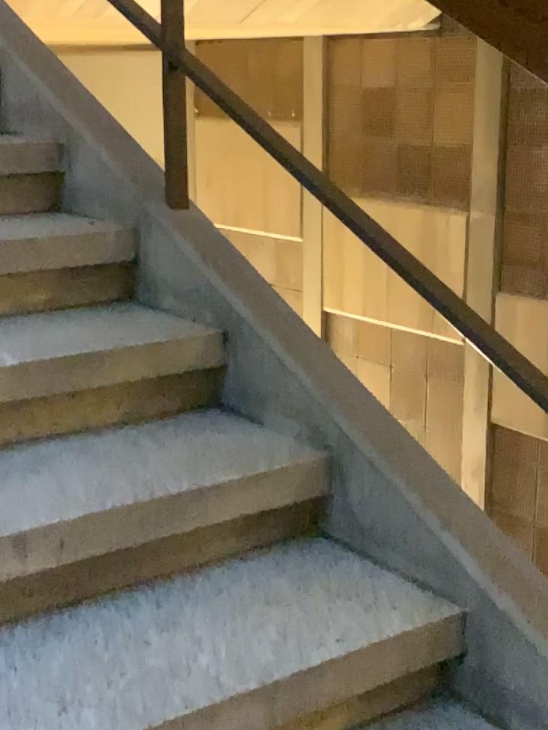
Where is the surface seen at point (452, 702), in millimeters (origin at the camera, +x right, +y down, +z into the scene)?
(269, 508, 1799)

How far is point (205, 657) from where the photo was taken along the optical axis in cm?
162

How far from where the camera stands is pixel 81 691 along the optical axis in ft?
5.01

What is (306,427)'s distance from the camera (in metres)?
2.03

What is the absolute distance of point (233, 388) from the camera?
218cm

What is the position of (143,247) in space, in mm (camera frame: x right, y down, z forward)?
(-258, -231, 2370)

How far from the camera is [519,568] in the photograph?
1794mm

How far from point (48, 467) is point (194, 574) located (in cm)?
29

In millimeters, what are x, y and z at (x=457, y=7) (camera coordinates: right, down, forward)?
(254, -495, 1640)

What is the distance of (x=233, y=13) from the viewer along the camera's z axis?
4.13 metres

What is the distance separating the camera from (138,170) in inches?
95.7

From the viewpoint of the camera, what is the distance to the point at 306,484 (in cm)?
197

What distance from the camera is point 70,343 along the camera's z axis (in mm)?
2099
